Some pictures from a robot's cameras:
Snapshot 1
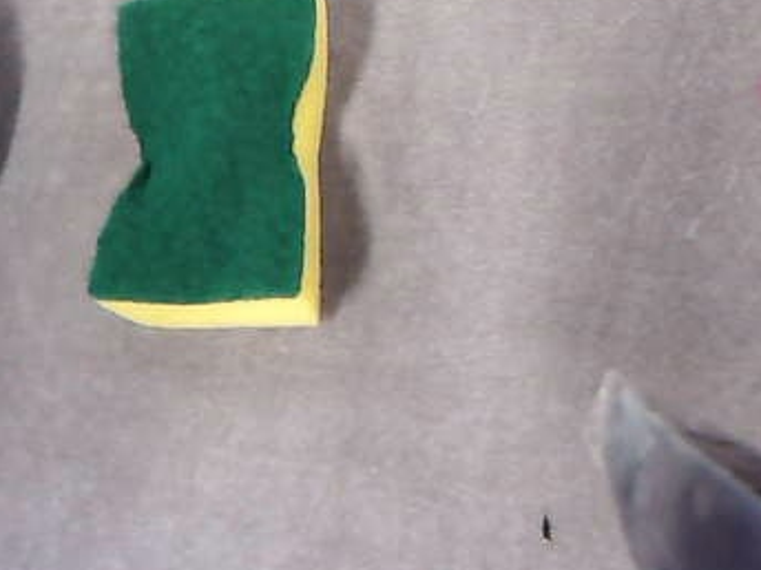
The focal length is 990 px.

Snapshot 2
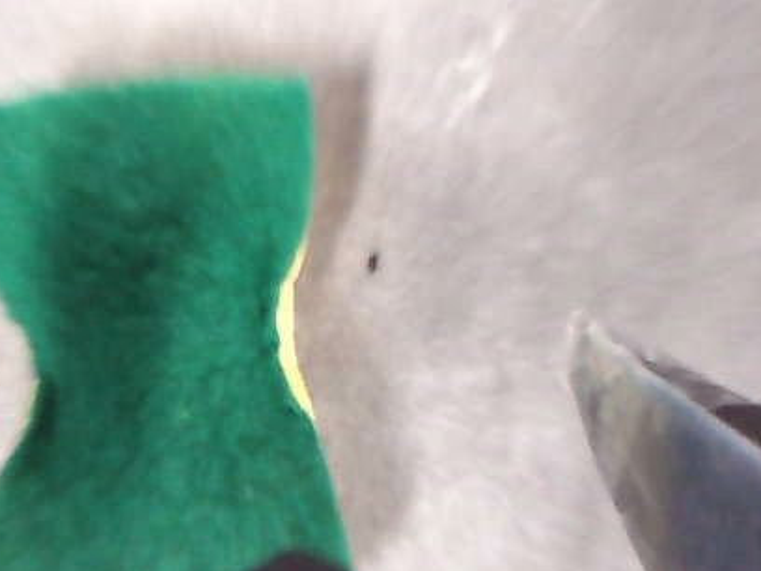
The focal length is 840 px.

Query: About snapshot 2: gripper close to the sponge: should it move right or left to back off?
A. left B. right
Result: B
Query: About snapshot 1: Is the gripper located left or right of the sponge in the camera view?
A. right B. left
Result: A
